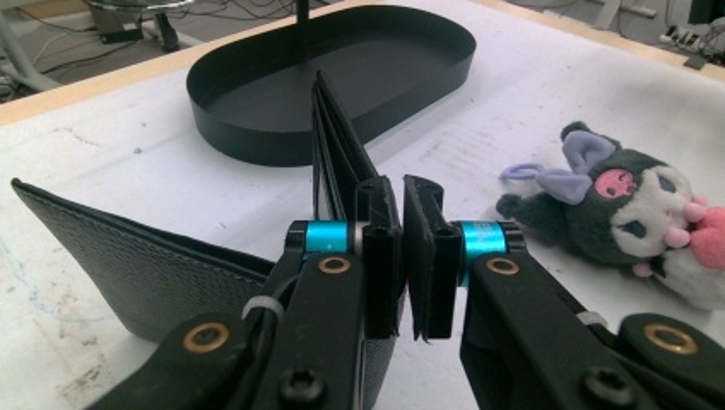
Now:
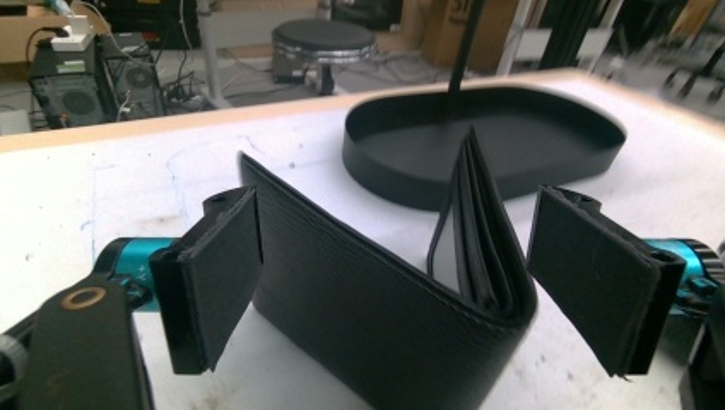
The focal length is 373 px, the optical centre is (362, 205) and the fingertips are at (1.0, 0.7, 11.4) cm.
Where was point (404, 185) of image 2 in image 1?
[271, 144]
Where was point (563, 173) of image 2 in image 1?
[429, 91]
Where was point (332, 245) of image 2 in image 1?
[173, 268]
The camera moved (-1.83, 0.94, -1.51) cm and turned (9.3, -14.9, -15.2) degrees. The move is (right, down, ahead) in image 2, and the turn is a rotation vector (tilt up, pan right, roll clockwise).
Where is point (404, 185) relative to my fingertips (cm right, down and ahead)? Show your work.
Match in image 1: (271, 144)
Lens distortion: small
Corrected for the turn = (271, 144) rotated by (-9.3, 14.9, 15.2) degrees = (380, 197)
Parallax in x = 380 - 404 = -24 px
Pixels from centre = 380 - 362 = 18 px
Depth = (focal length × move right - pixels from centre × move ahead) / parallax = (373 × (-1.83) - 18 × (-1.51)) / (-24) = (-682.59 - (-27.18)) / (-24) = -655.41 / (-24) = 27.3 cm
Right of the camera = (x - centre x) × depth / focal length = (404 - 362) × 27.3 / 373 = 3.1 cm
Down from the camera = (y - centre y) × depth / focal length = (185 - 205) × 27.3 / 373 = -1.5 cm
From the fingertips = (right, down, depth) - fingertips = (3.1, -1.5, 27.3) - (1.0, 0.7, 11.4) = (2.1, -2.2, 15.9) cm
Between the fingers? no
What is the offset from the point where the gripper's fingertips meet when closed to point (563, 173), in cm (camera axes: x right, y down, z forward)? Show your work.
Match in image 1: (429, 91)
Lens distortion: small
Corrected for the turn = (429, 91) rotated by (-9.3, 14.9, 15.2) degrees = (554, 183)
Parallax in y = 183 - 173 = 10 px
Pixels from centre = 183 - 205 = -22 px
Depth = (focal length × move down - pixels from centre × move ahead) / parallax = (373 × 0.94 - (-22) × (-1.51)) / 10 = (350.62 - 33.22) / 10 = 317.4 / 10 = 31.7 cm
Right of the camera ≈ 17.2 cm
Down from the camera ≈ -2.7 cm
From the fingertips = (right, down, depth) - fingertips = (17.2, -2.7, 31.7) - (1.0, 0.7, 11.4) = (16.2, -3.4, 20.3) cm
Between the fingers? no
